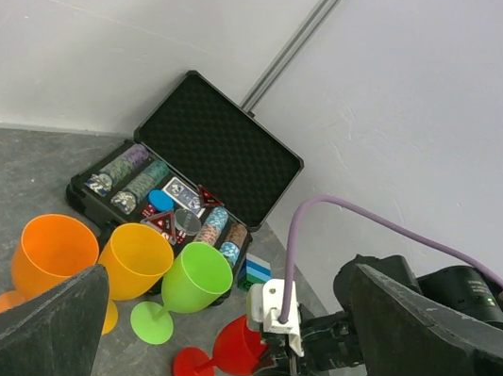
Prompt: How far forward is the red cup located at <240, 349>, measured from the fingertips along where the gripper points? Tell me briefly.
Response: 12.2 centimeters more.

Prompt: How far forward is the green cup located at <209, 285>, measured from the fingertips along where the gripper points? Tell me briefly.
Response: 21.9 centimeters more.

Prompt: left or right to line up w/ the green cup located at <209, 285>? Tell me briefly.
Response: Left!

